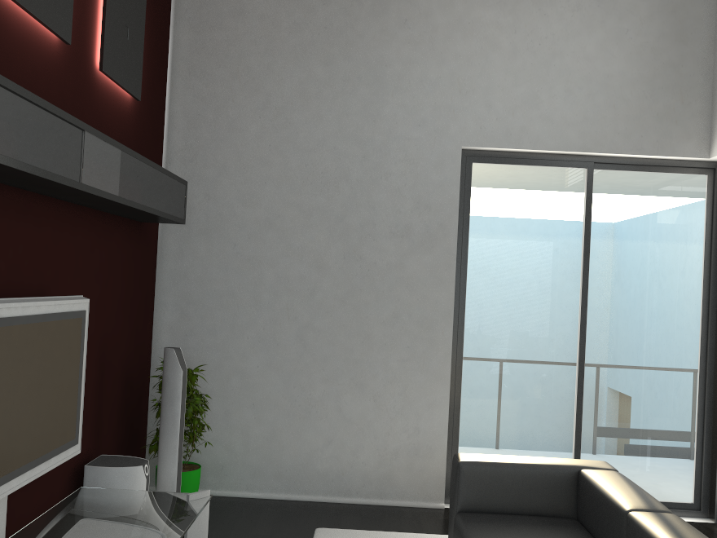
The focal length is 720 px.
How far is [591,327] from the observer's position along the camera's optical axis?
552cm

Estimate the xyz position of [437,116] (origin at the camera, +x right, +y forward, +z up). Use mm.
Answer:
(598, 5439, 1143)

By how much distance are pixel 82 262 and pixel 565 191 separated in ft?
11.5

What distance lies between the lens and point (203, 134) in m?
5.46

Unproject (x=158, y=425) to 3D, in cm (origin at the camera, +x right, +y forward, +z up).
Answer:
(-140, 504, -109)

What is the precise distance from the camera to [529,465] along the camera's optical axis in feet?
13.4

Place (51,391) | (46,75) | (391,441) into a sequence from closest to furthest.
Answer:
(51,391), (46,75), (391,441)

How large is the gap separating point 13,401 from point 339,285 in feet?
9.30

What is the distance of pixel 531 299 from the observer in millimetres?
5503

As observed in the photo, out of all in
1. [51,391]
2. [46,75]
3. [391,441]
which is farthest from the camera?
[391,441]

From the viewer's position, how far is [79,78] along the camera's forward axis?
3868 mm

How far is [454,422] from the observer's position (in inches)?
216

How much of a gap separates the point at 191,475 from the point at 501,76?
365 cm

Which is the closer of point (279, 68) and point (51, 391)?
point (51, 391)

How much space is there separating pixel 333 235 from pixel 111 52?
203cm

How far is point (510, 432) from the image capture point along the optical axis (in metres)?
5.48

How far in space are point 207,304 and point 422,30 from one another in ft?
8.61

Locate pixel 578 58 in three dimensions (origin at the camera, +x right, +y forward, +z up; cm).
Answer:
(166, 543, 158)

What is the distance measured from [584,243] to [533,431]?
148cm

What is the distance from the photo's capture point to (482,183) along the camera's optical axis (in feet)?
18.1

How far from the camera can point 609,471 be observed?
3.99 meters

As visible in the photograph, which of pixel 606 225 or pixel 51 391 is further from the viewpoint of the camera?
pixel 606 225

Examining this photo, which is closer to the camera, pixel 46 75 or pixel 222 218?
pixel 46 75
